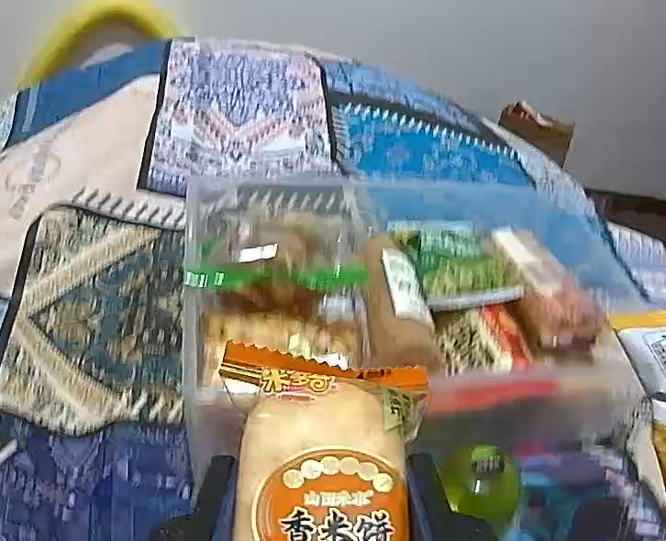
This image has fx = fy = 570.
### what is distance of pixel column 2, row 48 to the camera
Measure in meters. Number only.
1.140

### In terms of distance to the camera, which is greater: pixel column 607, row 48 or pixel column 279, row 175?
pixel column 607, row 48

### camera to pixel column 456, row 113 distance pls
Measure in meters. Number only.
0.666

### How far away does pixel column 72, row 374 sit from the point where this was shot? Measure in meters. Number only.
0.303

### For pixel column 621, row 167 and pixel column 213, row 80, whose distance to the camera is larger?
pixel column 621, row 167

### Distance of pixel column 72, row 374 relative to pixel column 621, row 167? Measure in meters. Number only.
2.071

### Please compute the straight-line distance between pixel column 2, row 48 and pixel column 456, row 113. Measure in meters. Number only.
1.129

